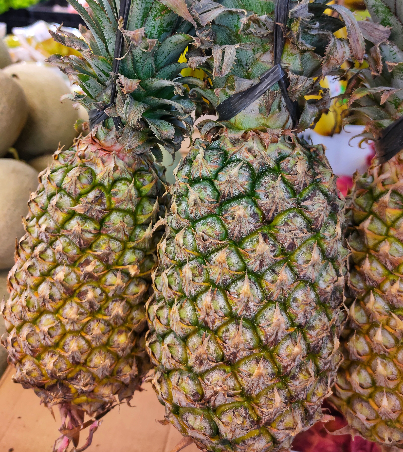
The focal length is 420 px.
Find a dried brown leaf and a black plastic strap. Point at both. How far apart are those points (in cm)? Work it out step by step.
Dried brown leaf: pixel (352, 32), depth ≈ 28.5 cm
Black plastic strap: pixel (249, 95), depth ≈ 30.0 cm
Difference across the image ≈ 7.8 cm
Depth difference = 30.0 − 28.5 = 1.5 cm
Straight-line distance = √(difference across the image² + depth difference²) = √(7.8² + 1.5²) = 7.9 cm
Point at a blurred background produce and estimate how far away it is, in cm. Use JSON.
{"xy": [43, 109], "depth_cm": 60.0}
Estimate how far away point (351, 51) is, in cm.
29.3
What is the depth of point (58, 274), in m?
0.341
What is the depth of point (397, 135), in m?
0.329
